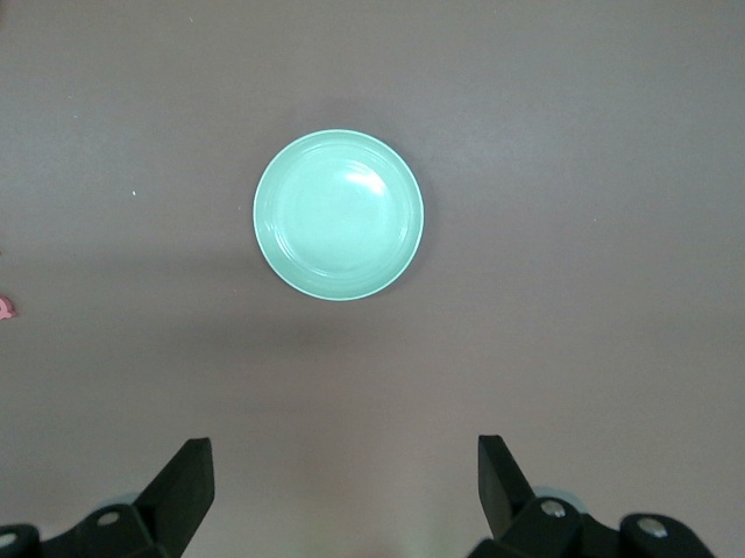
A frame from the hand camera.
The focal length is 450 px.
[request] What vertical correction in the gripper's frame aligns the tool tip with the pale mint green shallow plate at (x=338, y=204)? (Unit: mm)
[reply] 107 up
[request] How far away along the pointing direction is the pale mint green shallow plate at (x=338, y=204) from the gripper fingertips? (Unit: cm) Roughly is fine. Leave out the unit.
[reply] 39
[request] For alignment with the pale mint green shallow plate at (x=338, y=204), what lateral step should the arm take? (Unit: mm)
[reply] 30 left
